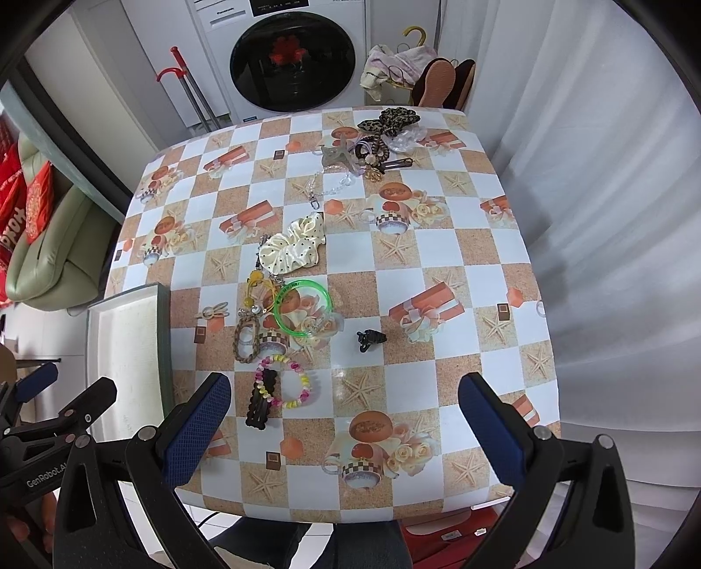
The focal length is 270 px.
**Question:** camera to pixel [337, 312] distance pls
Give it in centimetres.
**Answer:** 35.4 cm

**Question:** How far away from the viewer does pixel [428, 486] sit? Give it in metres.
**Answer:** 0.268 m

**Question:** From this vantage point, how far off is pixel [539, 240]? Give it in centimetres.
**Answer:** 50.8 cm

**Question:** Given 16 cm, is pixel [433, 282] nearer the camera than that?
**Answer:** no

